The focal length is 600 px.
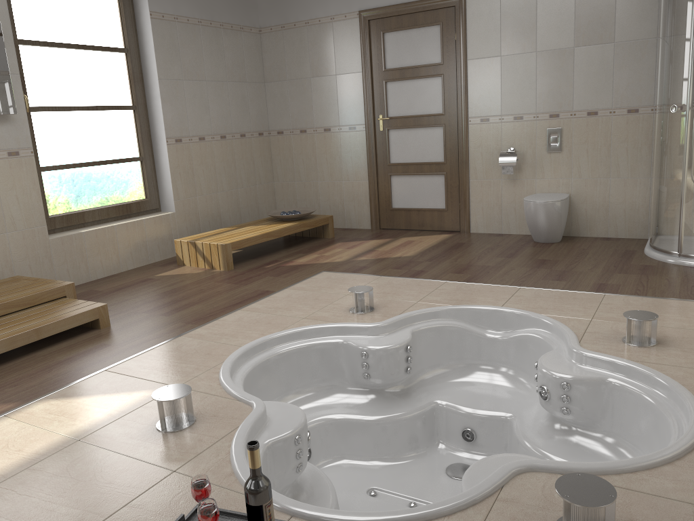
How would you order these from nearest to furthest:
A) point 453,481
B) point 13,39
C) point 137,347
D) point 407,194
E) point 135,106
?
1. point 453,481
2. point 137,347
3. point 13,39
4. point 135,106
5. point 407,194

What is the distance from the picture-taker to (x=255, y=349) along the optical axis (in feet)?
10.2

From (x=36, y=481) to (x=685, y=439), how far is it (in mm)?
2139

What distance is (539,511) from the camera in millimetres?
1682

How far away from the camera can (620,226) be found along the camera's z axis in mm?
5042

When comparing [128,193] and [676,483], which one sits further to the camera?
[128,193]

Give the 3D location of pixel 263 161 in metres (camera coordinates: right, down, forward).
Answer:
(-0.92, -1.08, 6.58)

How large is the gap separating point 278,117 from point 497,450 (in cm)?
453

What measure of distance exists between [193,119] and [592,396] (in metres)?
4.37

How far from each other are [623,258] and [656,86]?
1433mm

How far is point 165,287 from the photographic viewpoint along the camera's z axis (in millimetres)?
4445

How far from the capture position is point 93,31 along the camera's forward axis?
16.1 feet

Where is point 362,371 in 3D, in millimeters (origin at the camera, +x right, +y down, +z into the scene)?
(85, 588, 3189)

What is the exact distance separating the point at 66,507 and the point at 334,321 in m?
1.80

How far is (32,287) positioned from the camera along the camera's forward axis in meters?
3.76

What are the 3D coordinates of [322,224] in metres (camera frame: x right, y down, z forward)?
(-0.24, -0.35, 5.79)

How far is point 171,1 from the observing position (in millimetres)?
5337

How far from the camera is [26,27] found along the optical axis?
14.5 feet

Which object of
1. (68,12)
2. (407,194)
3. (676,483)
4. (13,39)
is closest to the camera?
(676,483)

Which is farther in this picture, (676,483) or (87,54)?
(87,54)

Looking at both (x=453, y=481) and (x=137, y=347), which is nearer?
(x=453, y=481)

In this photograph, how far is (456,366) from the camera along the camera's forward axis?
11.4 ft

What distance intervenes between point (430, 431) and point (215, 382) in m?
1.22
